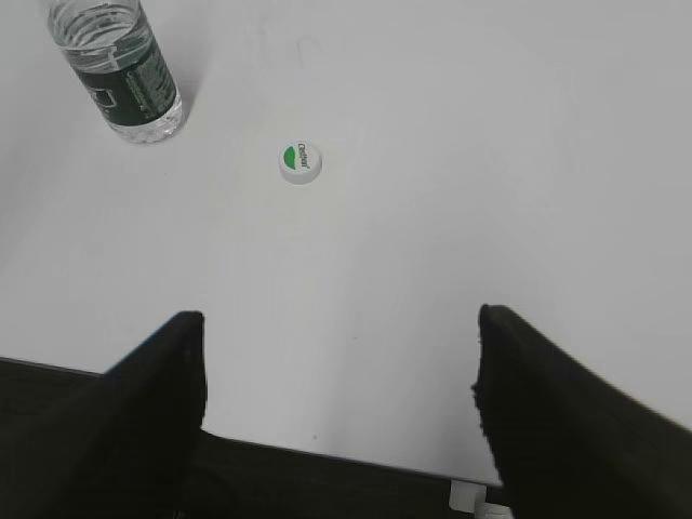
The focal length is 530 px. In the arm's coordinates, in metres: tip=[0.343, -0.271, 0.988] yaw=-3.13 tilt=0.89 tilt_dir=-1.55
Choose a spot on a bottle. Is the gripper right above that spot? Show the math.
Bottle: pixel (104, 37)
Where the gripper would land: (345, 444)
Error right in the image: about -0.143 m
Error up in the image: about 0.229 m
Image right, in the arm's axes = (cos(yaw), sin(yaw)) = (cos(-3.13), sin(-3.13)) = (-1.000, -0.012)
Image up, in the arm's axes = (-sin(yaw), cos(yaw)) = (0.012, -1.000)
Move = error right * image right + error up * image up = -0.143 * (-1.000, -0.012) + 0.229 * (0.012, -1.000) = (0.146, -0.227) m
New position = tip + move = (0.343, -0.271) + (0.146, -0.227) = (0.489, -0.498) m
Distance to move = sqrt(0.146^2 + (-0.227)^2) = 0.270 m
Lined up (within 0.02 m)? 0.270 >= 0.02, so no
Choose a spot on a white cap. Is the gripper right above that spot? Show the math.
White cap: pixel (298, 159)
Where the gripper would land: (345, 444)
Error right in the image: about -0.030 m
Error up in the image: about 0.191 m
Image right, in the arm's axes = (cos(yaw), sin(yaw)) = (cos(-3.13), sin(-3.13)) = (-1.000, -0.012)
Image up, in the arm's axes = (-sin(yaw), cos(yaw)) = (0.012, -1.000)
Move = error right * image right + error up * image up = -0.030 * (-1.000, -0.012) + 0.191 * (0.012, -1.000) = (0.032, -0.191) m
New position = tip + move = (0.343, -0.271) + (0.032, -0.191) = (0.375, -0.462) m
Distance to move = sqrt(0.032^2 + (-0.191)^2) = 0.194 m
Lined up (within 0.02 m)? 0.194 >= 0.02, so no
